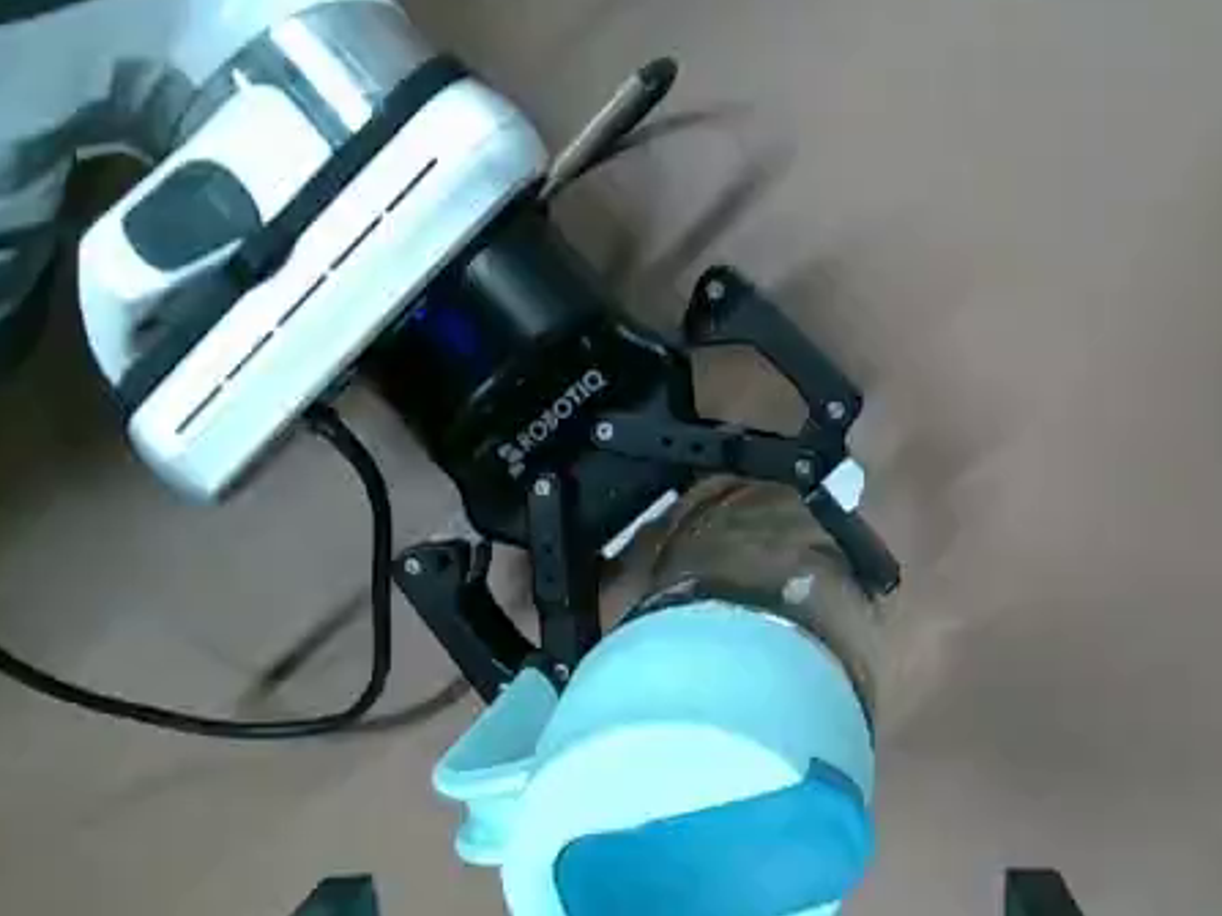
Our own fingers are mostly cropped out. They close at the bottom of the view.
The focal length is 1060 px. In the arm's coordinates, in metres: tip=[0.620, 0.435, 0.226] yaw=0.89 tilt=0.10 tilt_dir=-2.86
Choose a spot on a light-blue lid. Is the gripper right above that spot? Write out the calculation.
Light-blue lid: at (687, 807)
Spot straight below the gripper: (717, 830)
Offset right in the picture: about -0.005 m
Offset up in the picture: about 0.003 m
Picture right, in the arm's axes = (cos(yaw), sin(yaw)) = (cos(0.89), sin(0.89)) = (0.629, 0.777)
Picture up, in the arm's axes = (-sin(yaw), cos(yaw)) = (-0.777, 0.629)
Move = offset right * picture right + offset up * picture up = -0.005 * (0.629, 0.777) + 0.003 * (-0.777, 0.629) = (-0.005, -0.002) m
Goal = tip + move = (0.620, 0.435) + (-0.005, -0.002) = (0.615, 0.433) m
Distance to move = sqrt((-0.005)^2 + (-0.002)^2) = 0.005 m
Lined up (within 0.02 m)? 0.005 < 0.02, so yes
